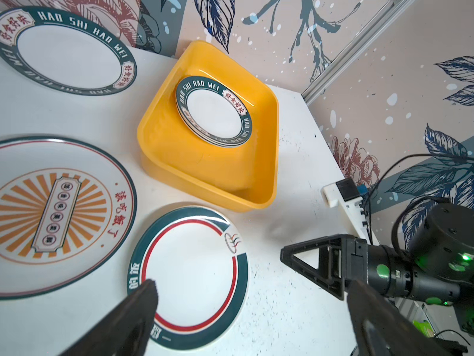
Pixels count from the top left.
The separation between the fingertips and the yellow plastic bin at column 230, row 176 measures 0.336 meters.
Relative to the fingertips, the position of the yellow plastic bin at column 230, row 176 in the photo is higher.
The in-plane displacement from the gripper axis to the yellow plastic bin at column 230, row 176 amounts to 0.041 meters to the left and 0.106 meters down.
